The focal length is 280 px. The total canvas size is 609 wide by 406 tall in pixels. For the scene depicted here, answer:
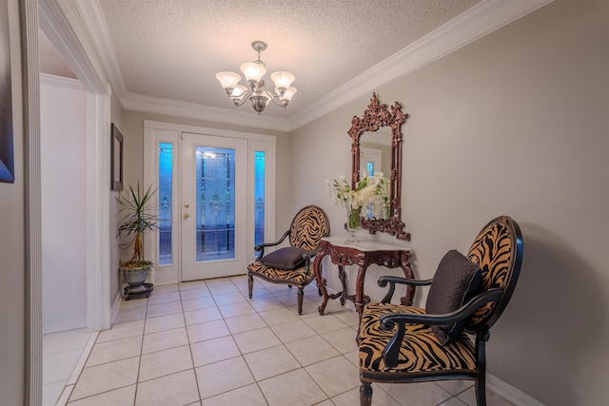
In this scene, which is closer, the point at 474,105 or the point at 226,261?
the point at 474,105

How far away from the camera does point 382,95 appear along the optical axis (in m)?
2.68

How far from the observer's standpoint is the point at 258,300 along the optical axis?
3.23 metres

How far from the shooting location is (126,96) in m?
3.41

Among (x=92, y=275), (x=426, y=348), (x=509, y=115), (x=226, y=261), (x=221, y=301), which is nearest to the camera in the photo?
(x=426, y=348)

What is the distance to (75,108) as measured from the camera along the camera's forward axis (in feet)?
8.36

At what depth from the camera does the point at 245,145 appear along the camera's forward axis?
4211 mm

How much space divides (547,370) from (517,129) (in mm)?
1366

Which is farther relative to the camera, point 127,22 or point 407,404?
point 127,22

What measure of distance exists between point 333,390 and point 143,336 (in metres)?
1.69

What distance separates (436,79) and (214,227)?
3.31 meters

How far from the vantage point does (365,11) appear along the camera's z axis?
187 cm

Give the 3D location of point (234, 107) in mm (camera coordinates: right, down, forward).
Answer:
(-978, -1330, 3904)

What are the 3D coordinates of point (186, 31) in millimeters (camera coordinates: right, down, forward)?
(-879, -1282, 2090)

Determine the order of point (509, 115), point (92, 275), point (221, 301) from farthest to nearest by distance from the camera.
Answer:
point (221, 301) → point (92, 275) → point (509, 115)

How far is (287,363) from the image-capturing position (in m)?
2.02

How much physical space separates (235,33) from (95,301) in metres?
2.50

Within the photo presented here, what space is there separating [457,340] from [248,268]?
7.58 ft

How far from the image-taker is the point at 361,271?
2.32 meters

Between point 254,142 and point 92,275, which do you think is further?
point 254,142

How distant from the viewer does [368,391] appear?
54.2 inches

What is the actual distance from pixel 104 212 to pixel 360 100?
8.67 feet

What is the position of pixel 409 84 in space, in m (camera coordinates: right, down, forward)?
(0.90, -1.02, 2.40)
